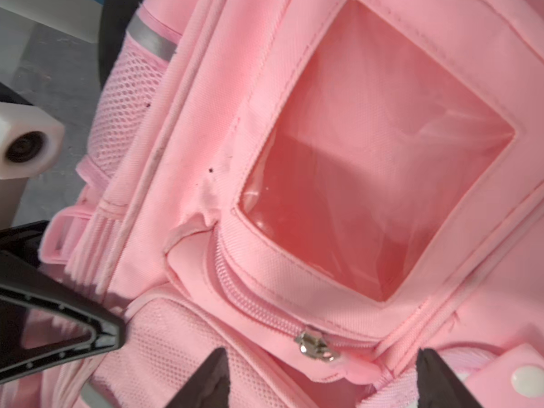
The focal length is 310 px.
For the silver strip at <156, 45> versus the backpack at <537, 54>, the item nearer the tool tip is the backpack.
